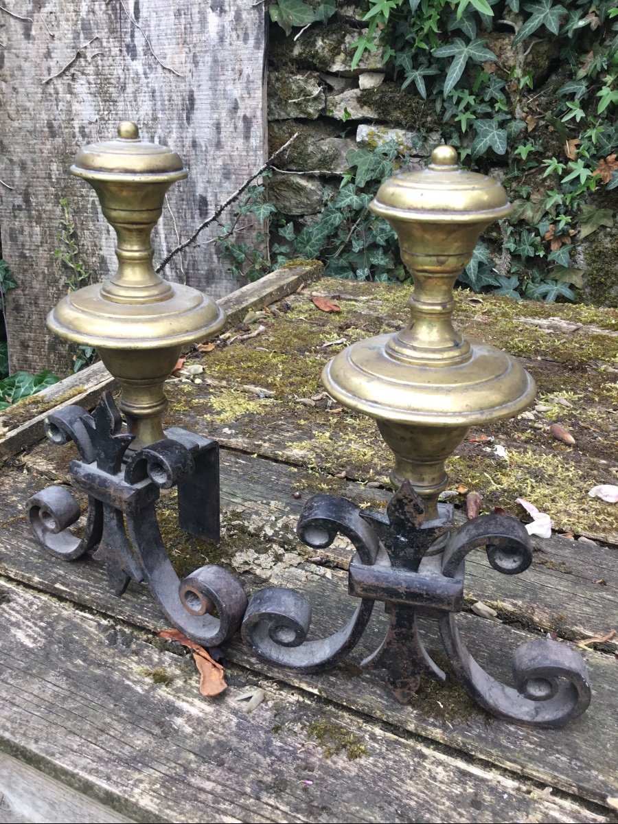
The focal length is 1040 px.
> depth of the turned brass stem at column 136, row 290
Round it.
About 81 cm
> camera to the spot at column 588, row 450 longer than camera to the spot at column 107, row 630?
Yes
> Give me the range from the camera to the spot at column 140, row 316. Round it.
About 79 cm
> Please compute the straight-line distance between the spot at column 588, row 450 and the turned brass stem at column 136, row 290. Round it.
About 55 cm
> depth of the spot at column 79, row 393
Round it.
About 119 cm
> What's the straight distance from the spot at column 107, row 630 over to the spot at column 140, row 316? Round it.
About 26 cm
